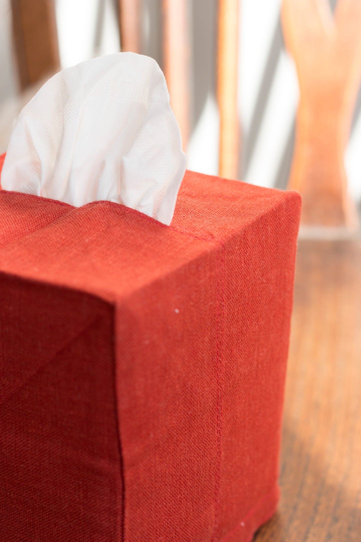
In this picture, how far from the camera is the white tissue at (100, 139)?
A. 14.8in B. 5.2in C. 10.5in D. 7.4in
A.
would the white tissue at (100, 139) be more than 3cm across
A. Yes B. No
A.
